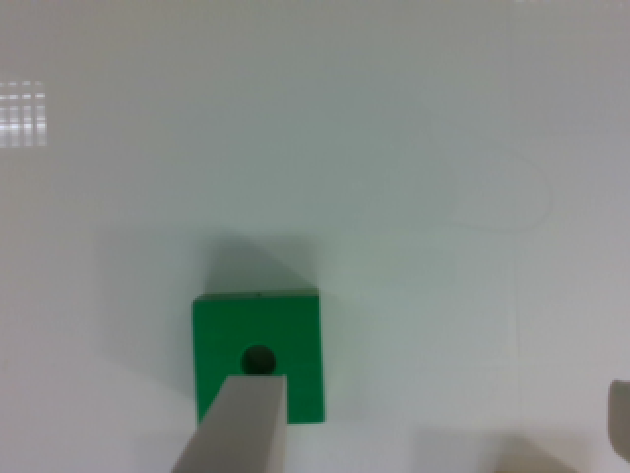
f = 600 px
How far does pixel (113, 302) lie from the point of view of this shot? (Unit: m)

0.313 metres, roughly.

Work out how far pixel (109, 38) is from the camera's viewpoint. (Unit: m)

About 0.309 metres.

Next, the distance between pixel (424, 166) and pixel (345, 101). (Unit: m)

Roughly 0.052 metres.

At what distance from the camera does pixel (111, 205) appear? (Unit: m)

Pixel (111, 205) sits about 0.311 metres away.

